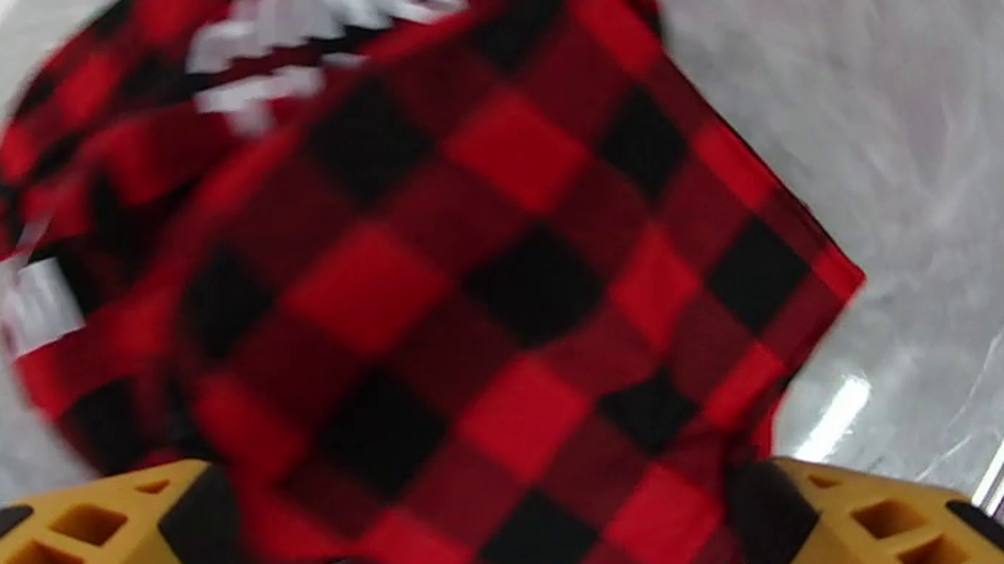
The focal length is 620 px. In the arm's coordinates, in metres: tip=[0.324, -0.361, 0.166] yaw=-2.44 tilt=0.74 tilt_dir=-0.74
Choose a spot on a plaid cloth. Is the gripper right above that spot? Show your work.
Plaid cloth: at (478, 319)
Going straight down, the gripper lands at: (535, 419)
Gap right in the picture ≈ -0.020 m
Gap up in the picture ≈ 0.037 m
Picture right, in the arm's axes = (cos(yaw), sin(yaw)) = (cos(-2.44), sin(-2.44)) = (-0.764, -0.645)
Picture up, in the arm's axes = (-sin(yaw), cos(yaw)) = (0.645, -0.764)
Move = gap right * picture right + gap up * picture up = -0.020 * (-0.764, -0.645) + 0.037 * (0.645, -0.764) = (0.039, -0.015) m
Goal = tip + move = (0.324, -0.361) + (0.039, -0.015) = (0.363, -0.376) m
Distance to move = sqrt(0.039^2 + (-0.015)^2) = 0.042 m
Lined up (within 0.02 m)? 0.042 >= 0.02, so no
